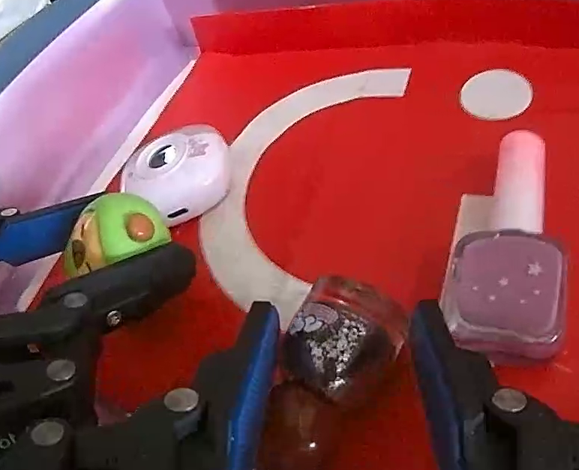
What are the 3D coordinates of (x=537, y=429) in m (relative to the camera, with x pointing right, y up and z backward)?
(0.041, -0.034, -0.065)

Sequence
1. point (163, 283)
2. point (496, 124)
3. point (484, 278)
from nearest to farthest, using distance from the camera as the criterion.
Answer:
point (484, 278)
point (163, 283)
point (496, 124)

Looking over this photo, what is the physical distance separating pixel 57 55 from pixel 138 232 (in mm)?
140

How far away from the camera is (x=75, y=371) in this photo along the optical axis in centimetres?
9.2

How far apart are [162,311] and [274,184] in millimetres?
70

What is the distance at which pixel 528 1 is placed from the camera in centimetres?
17.1

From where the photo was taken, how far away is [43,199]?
0.747ft

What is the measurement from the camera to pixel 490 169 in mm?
164

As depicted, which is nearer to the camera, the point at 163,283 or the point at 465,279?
the point at 465,279

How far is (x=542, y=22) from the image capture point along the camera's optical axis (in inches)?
6.89

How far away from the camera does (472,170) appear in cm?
16.6

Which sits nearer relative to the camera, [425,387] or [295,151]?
[425,387]

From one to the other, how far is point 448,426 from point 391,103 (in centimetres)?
15.8

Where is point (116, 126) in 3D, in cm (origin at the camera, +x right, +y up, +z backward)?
(-10.7, 6.4, -26.2)

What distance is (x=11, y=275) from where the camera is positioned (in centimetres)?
20.5

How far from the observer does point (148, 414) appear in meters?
0.077

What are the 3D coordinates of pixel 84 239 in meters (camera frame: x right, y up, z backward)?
(-0.070, -0.003, -0.147)

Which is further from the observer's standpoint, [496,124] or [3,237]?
[496,124]

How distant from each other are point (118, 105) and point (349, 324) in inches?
8.52

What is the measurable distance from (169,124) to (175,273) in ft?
0.419

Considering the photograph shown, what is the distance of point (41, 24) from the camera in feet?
1.645

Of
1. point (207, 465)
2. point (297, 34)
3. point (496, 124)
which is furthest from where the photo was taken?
point (297, 34)

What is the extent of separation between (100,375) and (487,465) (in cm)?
14.5
